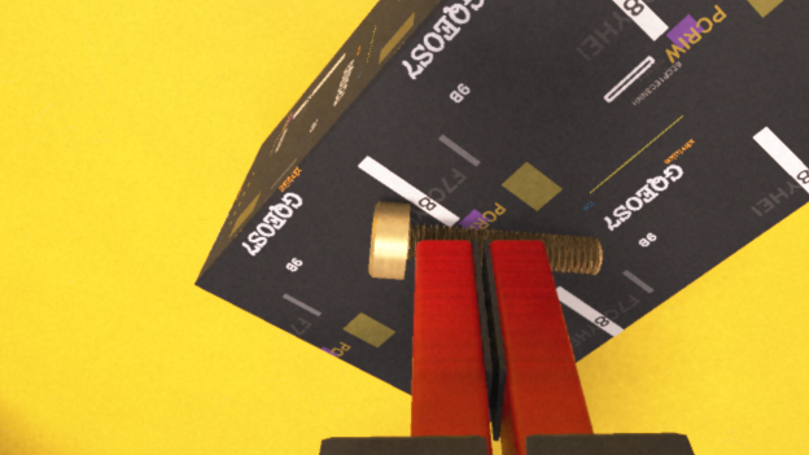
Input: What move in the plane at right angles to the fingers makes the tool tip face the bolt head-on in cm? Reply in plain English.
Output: 1.4 cm left and 0.8 cm up should do it.
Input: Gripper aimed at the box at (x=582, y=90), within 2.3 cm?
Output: No
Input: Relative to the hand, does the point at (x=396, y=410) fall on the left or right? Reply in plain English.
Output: Confirmed: left.
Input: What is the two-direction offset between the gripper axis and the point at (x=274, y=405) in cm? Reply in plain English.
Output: Adjust 8.1 cm left and 15.2 cm down.
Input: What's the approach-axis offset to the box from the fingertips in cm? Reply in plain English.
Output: 1.4 cm more.
